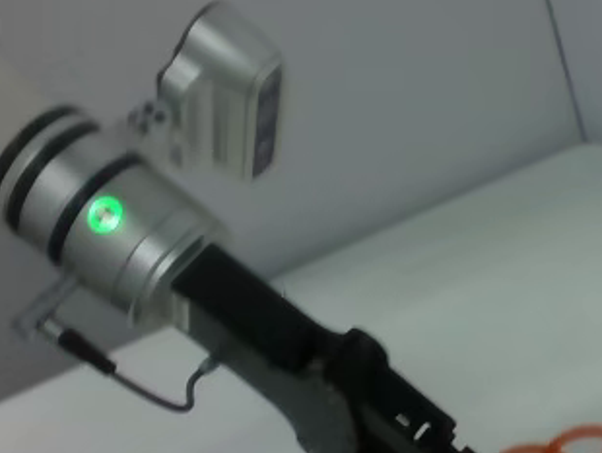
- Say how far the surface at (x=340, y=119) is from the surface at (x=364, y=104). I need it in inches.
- It's about 0.9 in.
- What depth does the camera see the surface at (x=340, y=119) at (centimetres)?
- The surface at (x=340, y=119) sits about 90.7 cm away.
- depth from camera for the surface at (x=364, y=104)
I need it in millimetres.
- Roughly 909 mm.
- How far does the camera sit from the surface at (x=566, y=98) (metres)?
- It's about 0.952 m away.
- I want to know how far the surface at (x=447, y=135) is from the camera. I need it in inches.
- Maybe 36.7 in.
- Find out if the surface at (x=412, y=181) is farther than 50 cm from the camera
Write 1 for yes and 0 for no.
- 1
